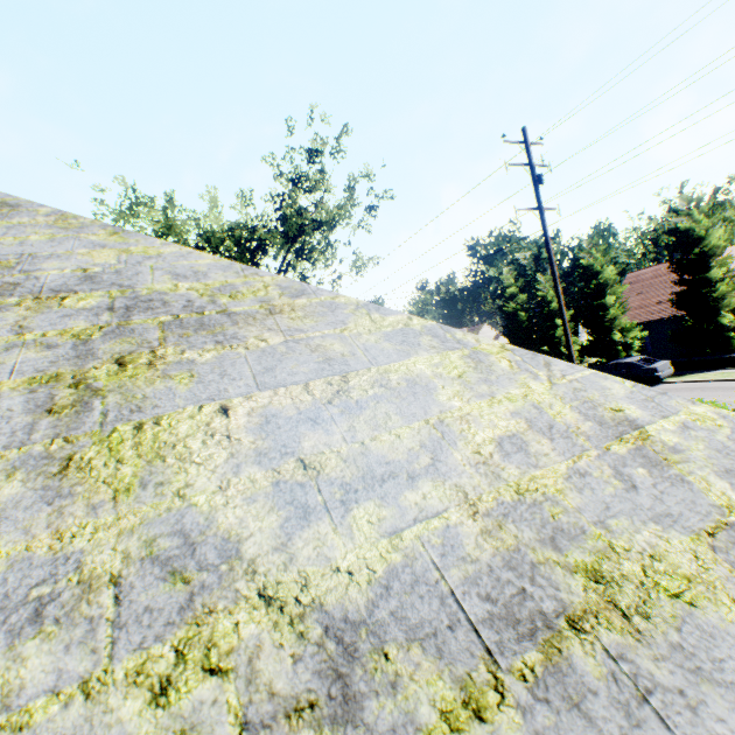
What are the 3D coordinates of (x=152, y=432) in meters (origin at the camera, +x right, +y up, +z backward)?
(-0.70, -0.21, -1.22)

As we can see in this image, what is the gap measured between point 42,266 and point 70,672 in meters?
2.22

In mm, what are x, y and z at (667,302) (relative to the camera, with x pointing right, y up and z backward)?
(22520, 4841, -27829)

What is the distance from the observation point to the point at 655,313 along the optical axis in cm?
2812

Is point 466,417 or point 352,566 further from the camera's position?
point 466,417

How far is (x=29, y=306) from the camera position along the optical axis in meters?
1.77

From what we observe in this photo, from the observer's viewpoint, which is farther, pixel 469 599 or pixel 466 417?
pixel 466 417

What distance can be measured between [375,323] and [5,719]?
65.6 inches

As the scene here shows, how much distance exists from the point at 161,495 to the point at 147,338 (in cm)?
86

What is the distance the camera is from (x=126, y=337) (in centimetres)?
163

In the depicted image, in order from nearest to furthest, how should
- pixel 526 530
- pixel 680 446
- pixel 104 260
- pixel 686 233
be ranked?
pixel 526 530 → pixel 680 446 → pixel 104 260 → pixel 686 233

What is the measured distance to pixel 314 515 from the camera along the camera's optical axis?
103 cm

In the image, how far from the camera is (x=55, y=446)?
114 cm

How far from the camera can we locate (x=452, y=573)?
93cm

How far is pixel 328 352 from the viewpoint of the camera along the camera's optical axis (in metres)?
1.67

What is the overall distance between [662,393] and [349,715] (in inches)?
67.8

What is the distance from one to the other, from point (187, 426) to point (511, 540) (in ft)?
3.47

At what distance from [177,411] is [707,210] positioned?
62737 mm

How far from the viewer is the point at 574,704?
2.45ft

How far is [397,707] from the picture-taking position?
0.72 m

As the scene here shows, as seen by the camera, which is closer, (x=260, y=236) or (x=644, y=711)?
(x=644, y=711)

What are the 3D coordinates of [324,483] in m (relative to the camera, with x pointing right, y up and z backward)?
(-0.13, -0.35, -1.12)

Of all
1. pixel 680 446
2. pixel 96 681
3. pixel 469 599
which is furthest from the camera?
pixel 680 446
